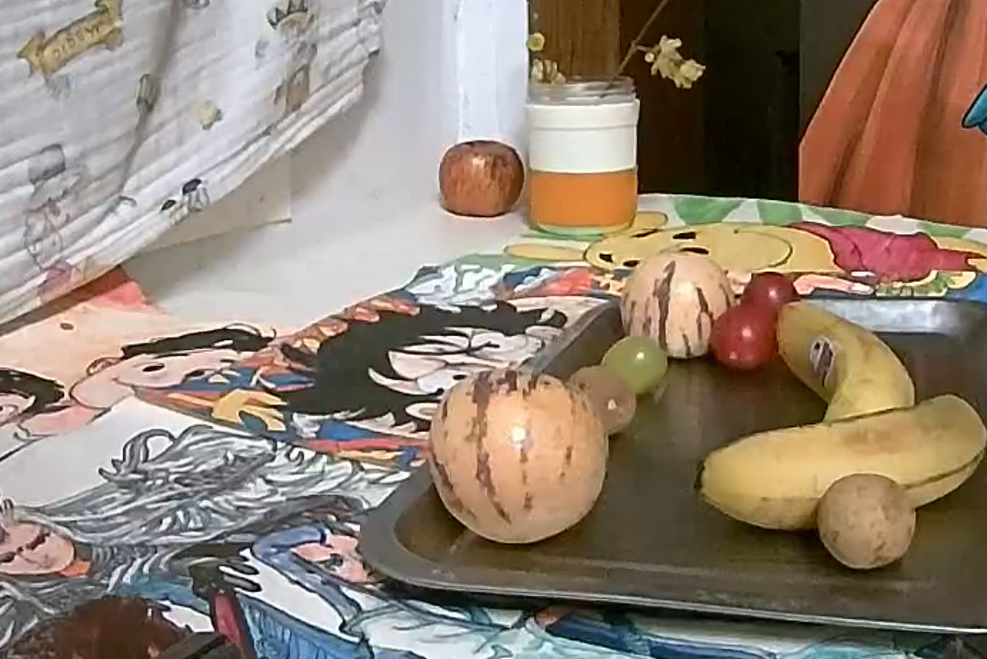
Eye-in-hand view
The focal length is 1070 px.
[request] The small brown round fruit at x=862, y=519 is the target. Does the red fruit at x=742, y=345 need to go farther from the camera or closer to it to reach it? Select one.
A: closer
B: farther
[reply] A
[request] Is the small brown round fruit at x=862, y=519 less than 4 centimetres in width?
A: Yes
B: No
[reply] A
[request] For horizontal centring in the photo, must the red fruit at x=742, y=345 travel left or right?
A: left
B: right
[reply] A
